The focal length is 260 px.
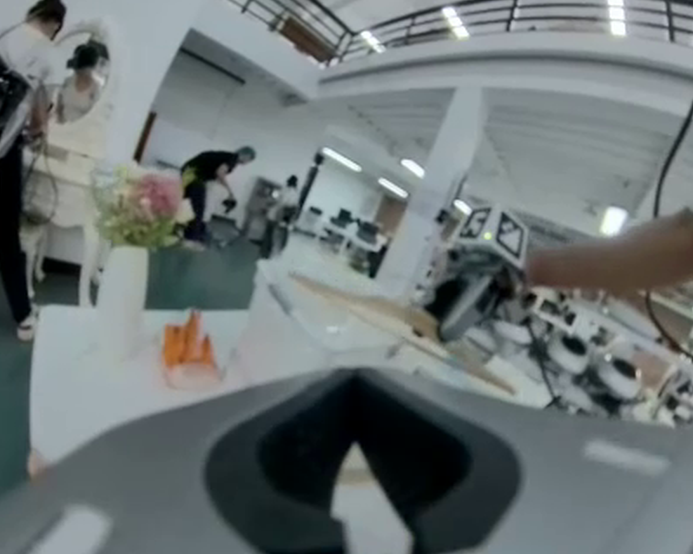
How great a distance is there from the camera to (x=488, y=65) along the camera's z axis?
143.4 cm

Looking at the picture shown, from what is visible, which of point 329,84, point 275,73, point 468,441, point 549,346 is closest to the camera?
point 468,441

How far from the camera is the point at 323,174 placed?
4924 millimetres

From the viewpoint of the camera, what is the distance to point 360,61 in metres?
2.392

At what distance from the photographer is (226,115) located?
3273 mm

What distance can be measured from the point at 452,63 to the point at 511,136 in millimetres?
1143

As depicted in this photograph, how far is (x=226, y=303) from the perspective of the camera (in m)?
2.184

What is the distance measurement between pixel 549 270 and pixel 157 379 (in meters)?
0.620

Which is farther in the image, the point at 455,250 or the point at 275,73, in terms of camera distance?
the point at 275,73

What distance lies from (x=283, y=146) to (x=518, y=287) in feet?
15.269

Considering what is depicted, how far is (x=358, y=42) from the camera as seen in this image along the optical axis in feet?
9.259

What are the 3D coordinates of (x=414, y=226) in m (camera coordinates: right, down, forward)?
(0.500, -0.365, 1.861)

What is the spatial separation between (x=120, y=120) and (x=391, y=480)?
2.036 metres

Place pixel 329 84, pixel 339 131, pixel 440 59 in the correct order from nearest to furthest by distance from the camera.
pixel 440 59
pixel 329 84
pixel 339 131

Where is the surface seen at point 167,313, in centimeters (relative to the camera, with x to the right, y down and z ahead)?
(-39.2, 9.0, 51.9)

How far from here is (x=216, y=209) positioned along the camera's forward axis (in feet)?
12.206

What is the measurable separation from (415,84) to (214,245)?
9.714ft

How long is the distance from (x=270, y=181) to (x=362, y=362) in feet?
14.641

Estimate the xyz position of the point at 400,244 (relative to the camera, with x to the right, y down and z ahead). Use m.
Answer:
(0.405, -0.244, 1.927)

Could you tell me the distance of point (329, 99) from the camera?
9.836 ft

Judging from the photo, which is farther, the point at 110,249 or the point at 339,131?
the point at 339,131

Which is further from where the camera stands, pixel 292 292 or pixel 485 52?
pixel 485 52

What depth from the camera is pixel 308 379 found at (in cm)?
9.8
